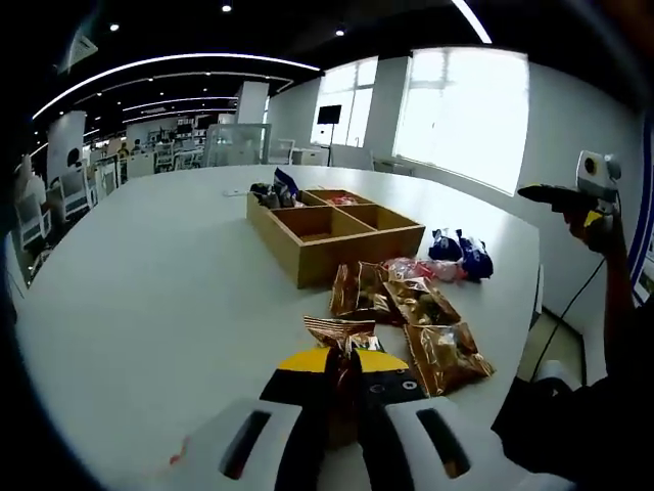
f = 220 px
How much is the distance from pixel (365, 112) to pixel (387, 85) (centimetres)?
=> about 65.6 centimetres
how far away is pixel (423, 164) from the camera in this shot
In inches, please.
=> about 94.2 inches
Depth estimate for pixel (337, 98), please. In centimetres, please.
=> about 343.3 centimetres
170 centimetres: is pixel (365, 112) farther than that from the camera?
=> yes
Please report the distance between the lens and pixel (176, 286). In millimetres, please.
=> about 165 millimetres
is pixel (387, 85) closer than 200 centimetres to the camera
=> no
